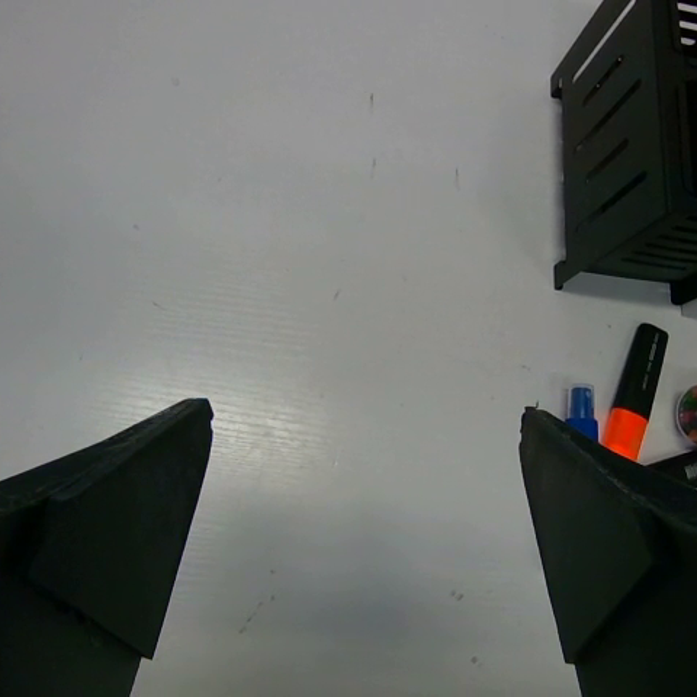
- would 90 mm of forward travel leave the gripper short of the orange-ended highlighter
Write 1 for yes and 0 for no.
= 1
- How far sideways must you move the gripper to be aligned with the orange-ended highlighter? (in millimetres) No need to be exact.
= right by 179
